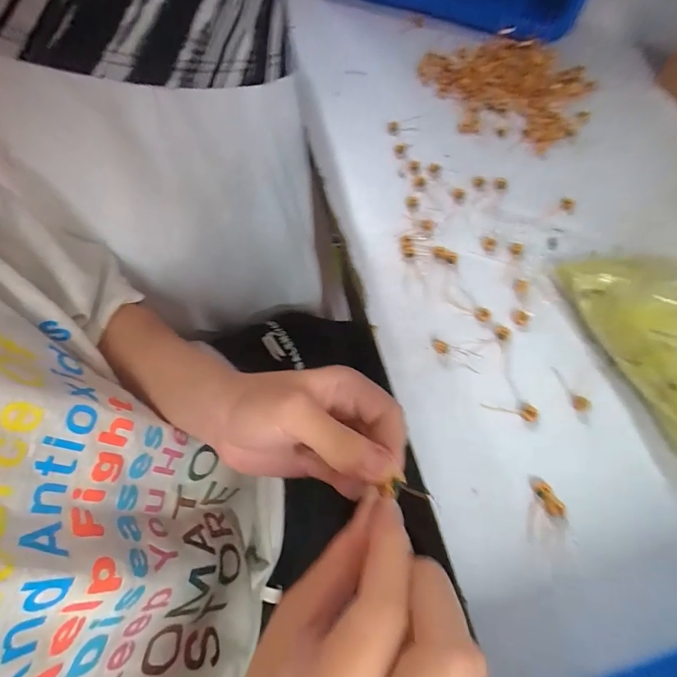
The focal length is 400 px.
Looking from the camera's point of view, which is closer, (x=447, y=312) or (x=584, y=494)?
(x=584, y=494)

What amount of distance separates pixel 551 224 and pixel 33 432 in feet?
1.378

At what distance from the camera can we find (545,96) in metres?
0.434

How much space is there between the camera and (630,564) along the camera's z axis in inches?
10.31

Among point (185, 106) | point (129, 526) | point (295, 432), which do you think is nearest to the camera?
point (295, 432)

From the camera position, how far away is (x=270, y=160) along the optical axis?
0.407 m

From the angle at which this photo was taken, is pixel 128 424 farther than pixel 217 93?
No

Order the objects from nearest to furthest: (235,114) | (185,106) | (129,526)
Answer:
(129,526), (185,106), (235,114)

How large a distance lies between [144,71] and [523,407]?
0.366 m

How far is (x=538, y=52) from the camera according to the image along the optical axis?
0.439m

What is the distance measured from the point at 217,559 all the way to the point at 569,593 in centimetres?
24.1

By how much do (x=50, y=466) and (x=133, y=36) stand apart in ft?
0.891

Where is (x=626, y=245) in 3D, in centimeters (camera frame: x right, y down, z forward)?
(25.8, -8.3, 35.4)

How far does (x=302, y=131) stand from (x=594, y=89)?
1.092 feet

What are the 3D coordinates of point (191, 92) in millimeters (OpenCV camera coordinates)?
(-112, -188, 303)

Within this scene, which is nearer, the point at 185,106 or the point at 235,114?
the point at 185,106

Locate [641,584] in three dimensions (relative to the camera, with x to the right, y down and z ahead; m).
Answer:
(0.195, 0.157, 0.256)

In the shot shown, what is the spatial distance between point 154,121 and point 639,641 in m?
0.478

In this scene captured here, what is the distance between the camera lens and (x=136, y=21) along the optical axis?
0.847 ft

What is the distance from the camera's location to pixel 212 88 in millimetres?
314

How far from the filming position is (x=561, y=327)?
325 millimetres

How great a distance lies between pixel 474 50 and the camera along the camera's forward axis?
1.501ft

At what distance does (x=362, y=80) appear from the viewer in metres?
0.474
